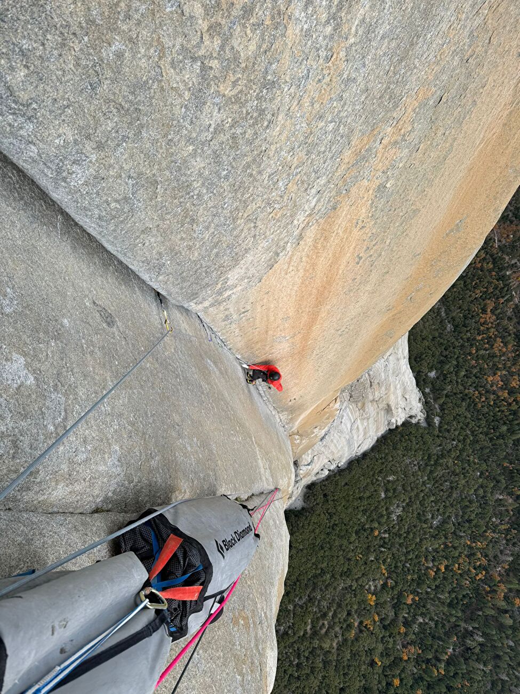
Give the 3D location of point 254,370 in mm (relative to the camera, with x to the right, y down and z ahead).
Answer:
(-76, 330, 5691)

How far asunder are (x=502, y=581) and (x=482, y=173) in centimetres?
1325

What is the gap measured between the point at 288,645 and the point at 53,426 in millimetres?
11960

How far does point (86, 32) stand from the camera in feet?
5.26

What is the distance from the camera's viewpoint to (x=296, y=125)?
255 centimetres

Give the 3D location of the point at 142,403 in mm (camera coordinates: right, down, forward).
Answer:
(-753, 361, 2572)

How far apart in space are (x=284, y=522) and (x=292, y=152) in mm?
5745

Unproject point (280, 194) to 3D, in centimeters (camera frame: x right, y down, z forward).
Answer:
(16, -114, 301)

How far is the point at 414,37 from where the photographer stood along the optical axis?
2.74 meters

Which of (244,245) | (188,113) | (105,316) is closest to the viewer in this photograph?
(188,113)

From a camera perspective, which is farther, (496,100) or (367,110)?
(496,100)

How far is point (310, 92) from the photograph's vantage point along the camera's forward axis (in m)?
2.42

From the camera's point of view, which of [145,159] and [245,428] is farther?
[245,428]

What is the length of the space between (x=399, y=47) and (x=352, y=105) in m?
0.46

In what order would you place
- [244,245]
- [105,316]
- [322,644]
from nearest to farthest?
[105,316]
[244,245]
[322,644]

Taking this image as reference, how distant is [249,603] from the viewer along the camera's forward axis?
360 centimetres

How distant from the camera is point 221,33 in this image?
5.98ft

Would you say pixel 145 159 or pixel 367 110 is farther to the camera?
pixel 367 110

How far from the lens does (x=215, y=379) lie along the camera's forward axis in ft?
13.8

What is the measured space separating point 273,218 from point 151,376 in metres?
1.55

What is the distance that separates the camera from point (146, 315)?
3168 mm

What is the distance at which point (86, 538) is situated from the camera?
6.30 ft

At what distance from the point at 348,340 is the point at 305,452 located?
463cm
